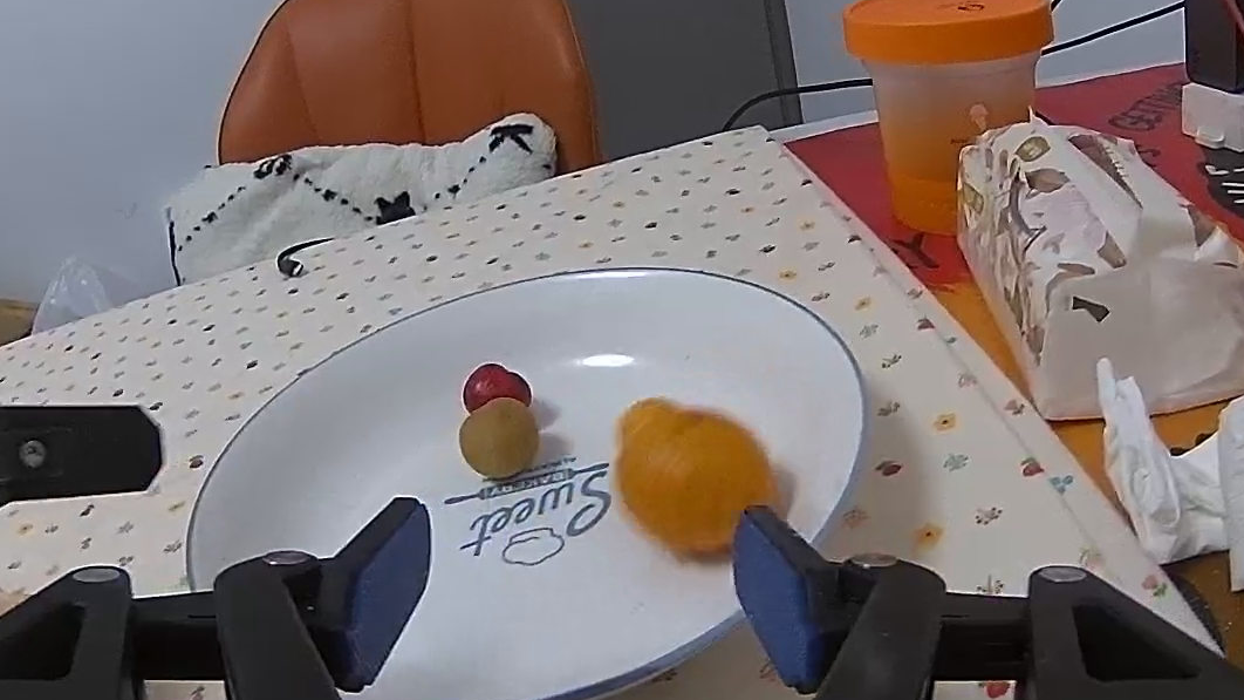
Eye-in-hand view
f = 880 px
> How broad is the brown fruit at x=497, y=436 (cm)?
About 2.6cm
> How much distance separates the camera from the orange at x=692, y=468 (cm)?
About 21.8cm
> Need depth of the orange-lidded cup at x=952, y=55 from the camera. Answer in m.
About 0.340m
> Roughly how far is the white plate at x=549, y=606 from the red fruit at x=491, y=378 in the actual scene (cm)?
About 9.7cm
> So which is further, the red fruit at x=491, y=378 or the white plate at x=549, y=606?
The red fruit
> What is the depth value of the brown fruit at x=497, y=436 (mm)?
About 281mm
